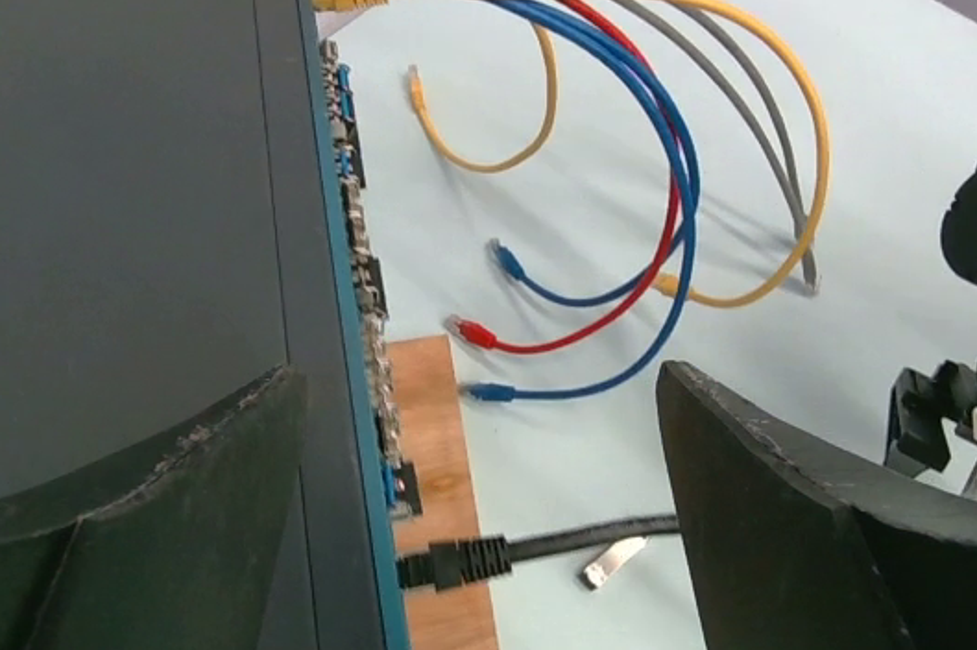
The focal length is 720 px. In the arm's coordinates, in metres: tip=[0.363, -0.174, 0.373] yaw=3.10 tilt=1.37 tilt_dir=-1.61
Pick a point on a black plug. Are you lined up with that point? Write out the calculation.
Black plug: pixel (455, 560)
Where the gripper would land if lowered straight down: (485, 578)
Offset right in the picture ≈ -0.007 m
Offset up in the picture ≈ -0.026 m (as if seen from straight overhead; perspective puts the point's pixel above the landing spot)
Picture right, in the arm's axes = (cos(yaw), sin(yaw)) = (cos(3.10), sin(3.10)) = (-0.999, 0.042)
Picture up, in the arm's axes = (-sin(yaw), cos(yaw)) = (-0.042, -0.999)
Move = offset right · picture right + offset up · picture up = -0.007 · (-0.999, 0.042) + (-0.026) · (-0.042, -0.999) = (0.008, 0.026) m
Target = tip + move = (0.363, -0.174) + (0.008, 0.026) = (0.371, -0.148) m
Length of the move = √(0.008² + 0.026²) = 0.027 m
Lined up (within 0.02 m)? 0.027 ≥ 0.02, so no
